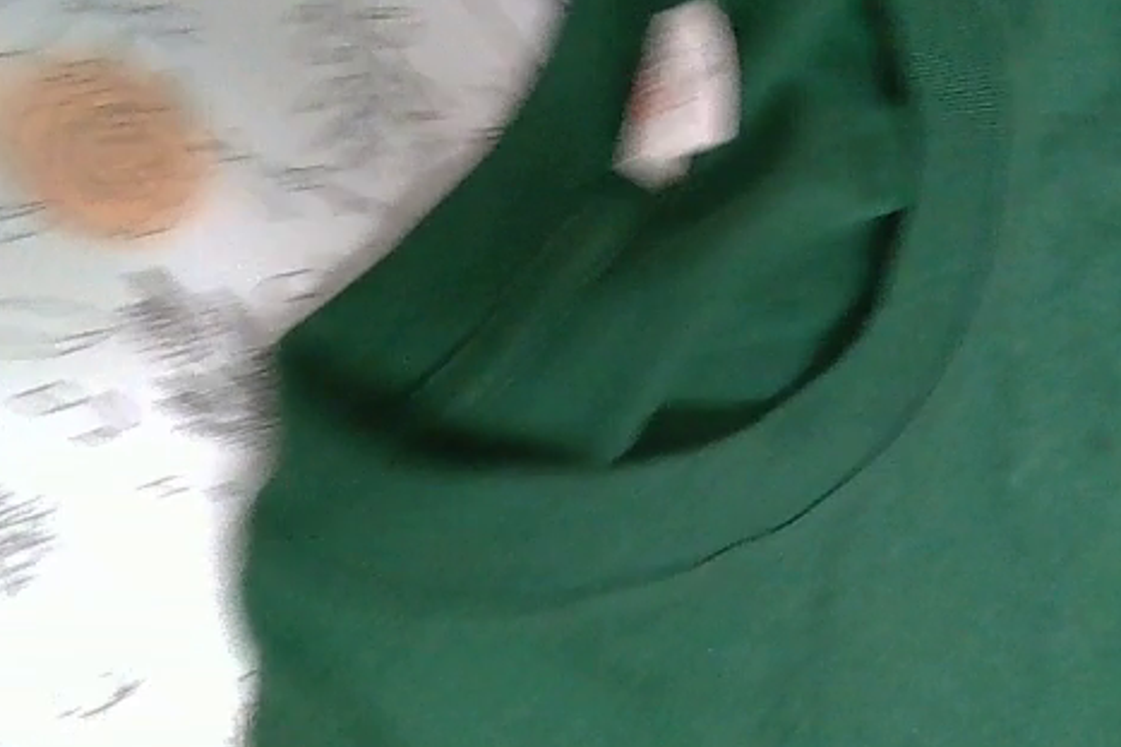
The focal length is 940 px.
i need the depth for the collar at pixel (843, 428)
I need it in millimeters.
218 millimeters
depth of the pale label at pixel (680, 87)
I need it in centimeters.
18.3 centimeters
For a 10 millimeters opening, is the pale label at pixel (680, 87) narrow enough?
No
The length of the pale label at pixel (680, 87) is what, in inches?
1.5 inches
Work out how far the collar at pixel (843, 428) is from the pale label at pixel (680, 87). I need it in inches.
3.3 inches
